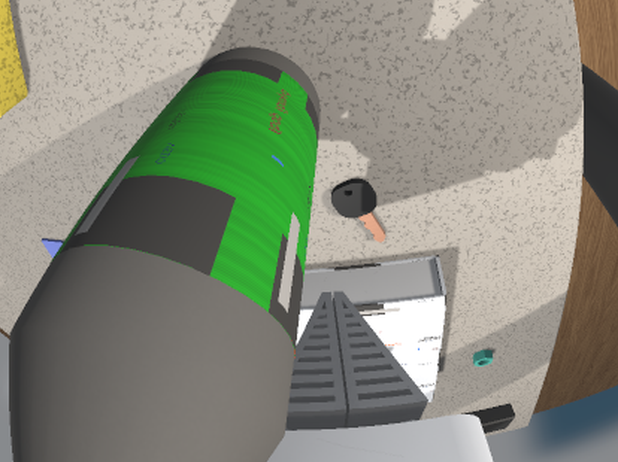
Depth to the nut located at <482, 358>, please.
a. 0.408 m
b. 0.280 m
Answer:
b.
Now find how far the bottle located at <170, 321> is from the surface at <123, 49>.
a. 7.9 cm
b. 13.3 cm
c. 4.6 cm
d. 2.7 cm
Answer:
b.
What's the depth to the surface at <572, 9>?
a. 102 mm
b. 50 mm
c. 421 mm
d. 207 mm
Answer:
a.
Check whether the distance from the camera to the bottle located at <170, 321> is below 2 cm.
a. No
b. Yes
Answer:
a.
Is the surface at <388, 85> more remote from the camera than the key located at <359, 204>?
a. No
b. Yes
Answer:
a.
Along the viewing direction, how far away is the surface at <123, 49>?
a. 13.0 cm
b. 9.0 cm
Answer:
a.
